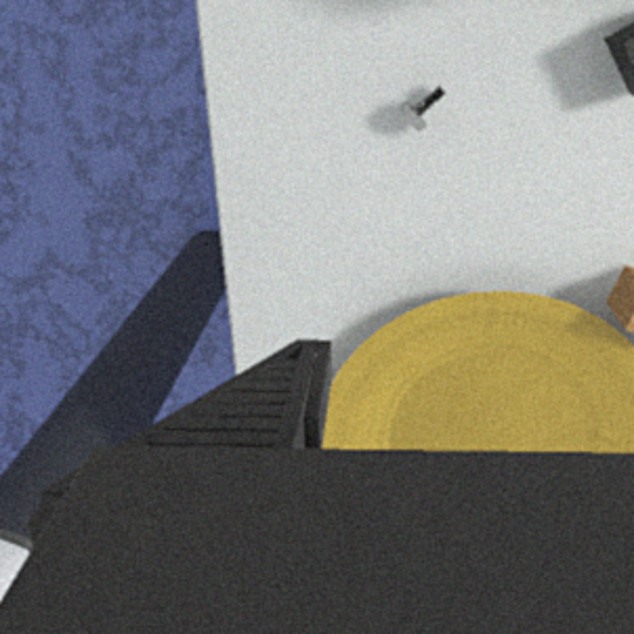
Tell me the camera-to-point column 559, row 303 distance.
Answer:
43.2 cm.
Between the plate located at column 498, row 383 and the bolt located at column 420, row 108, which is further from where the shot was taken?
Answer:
The plate.
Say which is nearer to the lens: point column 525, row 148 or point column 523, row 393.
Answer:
Point column 525, row 148.
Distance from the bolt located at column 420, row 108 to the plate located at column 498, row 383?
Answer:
19.2 cm.
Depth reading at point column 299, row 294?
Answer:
46.6 cm.
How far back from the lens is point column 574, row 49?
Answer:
38.4 cm.
